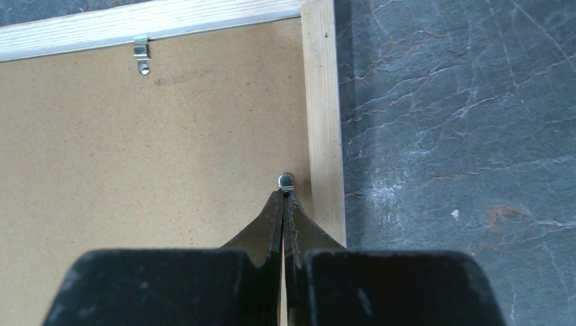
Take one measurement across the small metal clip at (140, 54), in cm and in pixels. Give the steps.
True span ≈ 1.9 cm
Edge pixels: (139, 38), (142, 75)
Span in pixels = √((142 − 139)² + (75 − 38)²) = 37 px
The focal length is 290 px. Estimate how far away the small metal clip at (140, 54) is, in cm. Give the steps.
Depth = focal length × true span / span in pixels = 290 × 1.9 / 37 = 14.9 cm
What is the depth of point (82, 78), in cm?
17.0
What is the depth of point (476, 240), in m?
0.150
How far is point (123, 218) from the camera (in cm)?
17.9
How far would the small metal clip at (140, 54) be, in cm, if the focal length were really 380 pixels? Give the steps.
Depth = focal length × true span / span in pixels = 380 × 1.9 / 37 = 19.5 cm
